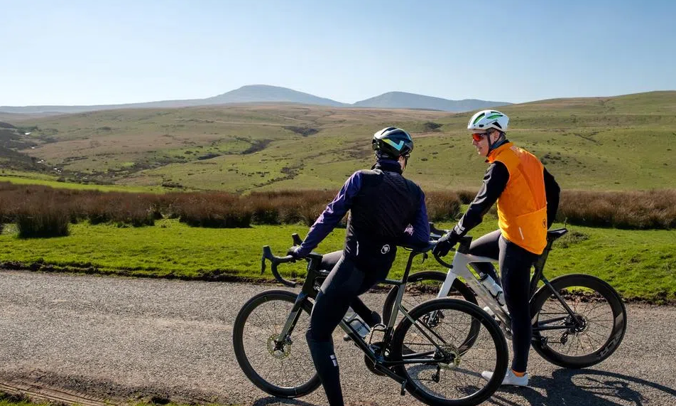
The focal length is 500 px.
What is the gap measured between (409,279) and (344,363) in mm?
1205

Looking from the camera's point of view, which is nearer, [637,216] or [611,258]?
[611,258]

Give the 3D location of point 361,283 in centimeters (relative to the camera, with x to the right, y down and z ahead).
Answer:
(20, 68, 427)

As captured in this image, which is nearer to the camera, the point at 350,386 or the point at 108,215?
the point at 350,386

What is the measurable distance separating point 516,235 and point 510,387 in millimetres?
1609

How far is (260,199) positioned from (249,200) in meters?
0.77

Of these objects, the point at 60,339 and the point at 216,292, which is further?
the point at 216,292

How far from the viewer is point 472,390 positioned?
4.84m

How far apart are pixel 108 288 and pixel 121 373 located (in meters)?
3.89

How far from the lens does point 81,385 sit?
5.40m

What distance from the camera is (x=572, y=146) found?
248ft

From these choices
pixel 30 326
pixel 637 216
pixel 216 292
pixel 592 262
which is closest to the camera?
pixel 30 326

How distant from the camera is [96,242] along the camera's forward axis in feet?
44.0

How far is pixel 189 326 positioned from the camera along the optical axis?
7048 millimetres

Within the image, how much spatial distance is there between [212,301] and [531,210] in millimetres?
5466

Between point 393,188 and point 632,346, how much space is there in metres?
4.01

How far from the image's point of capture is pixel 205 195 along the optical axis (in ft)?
83.4

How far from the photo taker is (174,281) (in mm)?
9767

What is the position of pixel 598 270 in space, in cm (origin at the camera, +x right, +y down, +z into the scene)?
(502, 130, 971)

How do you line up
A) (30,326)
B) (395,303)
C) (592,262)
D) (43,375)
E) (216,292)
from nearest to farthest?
1. (395,303)
2. (43,375)
3. (30,326)
4. (216,292)
5. (592,262)

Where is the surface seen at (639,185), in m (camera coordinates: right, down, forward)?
(31.05, -1.83, 51.86)

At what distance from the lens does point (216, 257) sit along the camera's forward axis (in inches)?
461

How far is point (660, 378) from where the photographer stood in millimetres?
5235
